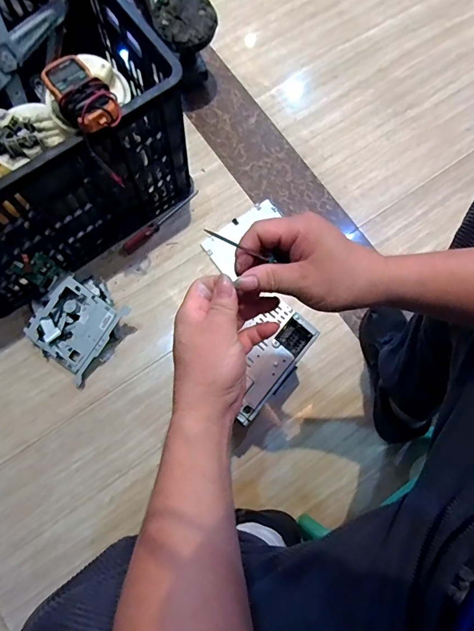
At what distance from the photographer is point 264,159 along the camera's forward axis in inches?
34.80

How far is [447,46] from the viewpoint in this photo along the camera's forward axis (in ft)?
3.245

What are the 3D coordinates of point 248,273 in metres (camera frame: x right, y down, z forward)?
(0.009, -0.034, 0.328)

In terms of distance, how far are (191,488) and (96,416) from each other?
1.753ft

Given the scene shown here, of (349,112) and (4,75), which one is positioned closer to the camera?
(4,75)

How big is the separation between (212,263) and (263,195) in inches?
7.52

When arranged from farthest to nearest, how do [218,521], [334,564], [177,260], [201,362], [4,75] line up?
[177,260], [4,75], [334,564], [201,362], [218,521]

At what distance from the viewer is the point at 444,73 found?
976 mm

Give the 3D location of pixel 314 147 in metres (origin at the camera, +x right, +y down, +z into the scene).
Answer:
(0.175, -0.374, 0.898)

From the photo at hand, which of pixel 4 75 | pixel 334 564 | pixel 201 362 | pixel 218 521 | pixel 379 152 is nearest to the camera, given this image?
pixel 218 521

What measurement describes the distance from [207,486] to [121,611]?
8.7 cm

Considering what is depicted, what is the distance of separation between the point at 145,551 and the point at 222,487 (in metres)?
0.063

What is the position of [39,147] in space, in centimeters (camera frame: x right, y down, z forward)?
(-29.6, -24.9, 60.5)

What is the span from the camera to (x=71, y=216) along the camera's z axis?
67.8cm

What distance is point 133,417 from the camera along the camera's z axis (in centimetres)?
73.7

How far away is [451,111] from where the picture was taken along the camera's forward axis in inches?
37.09

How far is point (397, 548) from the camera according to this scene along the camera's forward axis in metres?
0.363

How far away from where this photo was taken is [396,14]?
3.296ft

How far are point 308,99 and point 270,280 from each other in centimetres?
78.8

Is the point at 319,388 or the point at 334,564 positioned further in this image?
the point at 319,388

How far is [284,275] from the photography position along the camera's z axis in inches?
12.60

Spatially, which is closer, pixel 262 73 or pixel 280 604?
pixel 280 604

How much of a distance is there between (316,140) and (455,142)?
1.069 feet
